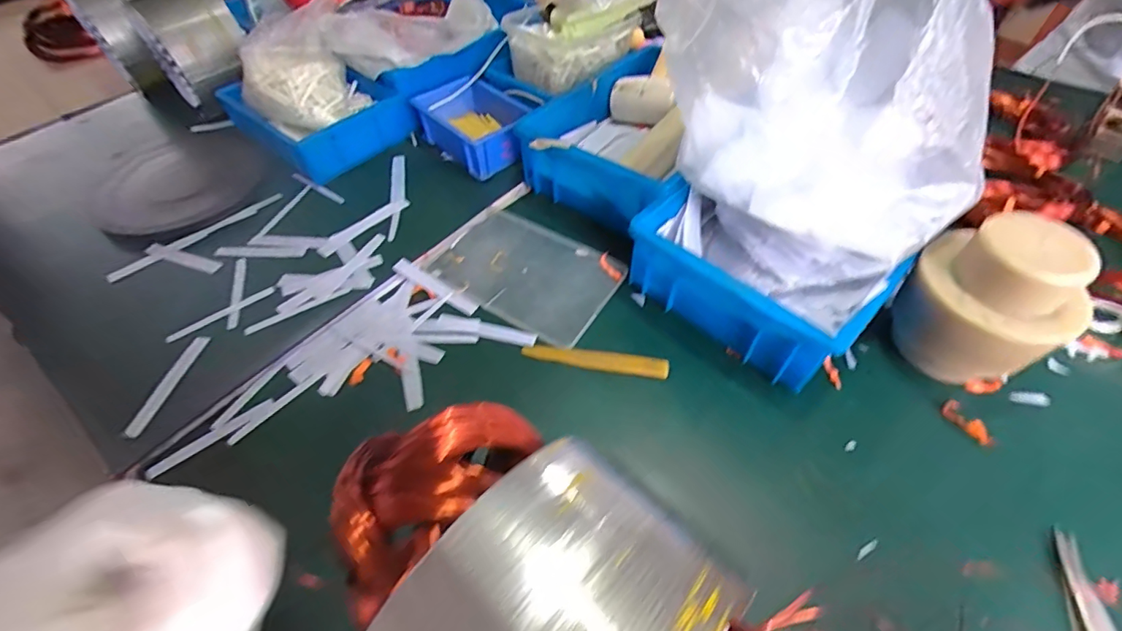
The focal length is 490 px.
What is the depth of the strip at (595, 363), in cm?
43.9
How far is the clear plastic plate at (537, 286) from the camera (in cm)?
50.5
